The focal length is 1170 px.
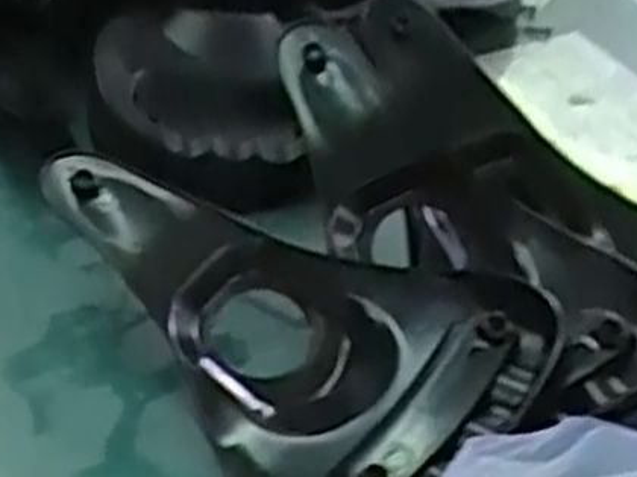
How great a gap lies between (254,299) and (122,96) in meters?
0.107

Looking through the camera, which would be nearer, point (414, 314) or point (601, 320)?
point (601, 320)

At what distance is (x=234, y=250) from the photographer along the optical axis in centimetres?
39.3

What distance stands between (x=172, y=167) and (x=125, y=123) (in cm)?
2.4

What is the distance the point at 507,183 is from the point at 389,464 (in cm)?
11.7

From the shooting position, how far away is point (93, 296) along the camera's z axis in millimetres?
415

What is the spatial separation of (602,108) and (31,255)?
25.6cm

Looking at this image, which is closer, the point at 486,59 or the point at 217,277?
the point at 217,277

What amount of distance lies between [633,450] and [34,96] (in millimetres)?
302

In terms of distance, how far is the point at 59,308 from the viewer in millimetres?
417

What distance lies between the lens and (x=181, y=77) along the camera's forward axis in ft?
1.554

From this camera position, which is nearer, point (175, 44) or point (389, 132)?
point (389, 132)

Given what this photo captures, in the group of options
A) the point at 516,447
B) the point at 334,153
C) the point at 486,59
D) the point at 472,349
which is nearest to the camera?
the point at 516,447

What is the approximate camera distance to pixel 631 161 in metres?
0.499

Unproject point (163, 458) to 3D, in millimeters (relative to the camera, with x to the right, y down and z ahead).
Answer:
(-50, 70, 369)

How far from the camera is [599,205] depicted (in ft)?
1.374

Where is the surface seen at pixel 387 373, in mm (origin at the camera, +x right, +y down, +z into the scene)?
(22, 43, 368)

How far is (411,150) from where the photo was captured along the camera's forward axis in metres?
0.421

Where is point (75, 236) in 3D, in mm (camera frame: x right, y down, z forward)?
(-91, -1, 435)

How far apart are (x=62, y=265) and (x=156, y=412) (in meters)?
0.082

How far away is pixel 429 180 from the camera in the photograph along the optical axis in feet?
1.362

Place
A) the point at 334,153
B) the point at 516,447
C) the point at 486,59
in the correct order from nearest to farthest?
1. the point at 516,447
2. the point at 334,153
3. the point at 486,59

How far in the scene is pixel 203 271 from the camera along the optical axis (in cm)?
39.0
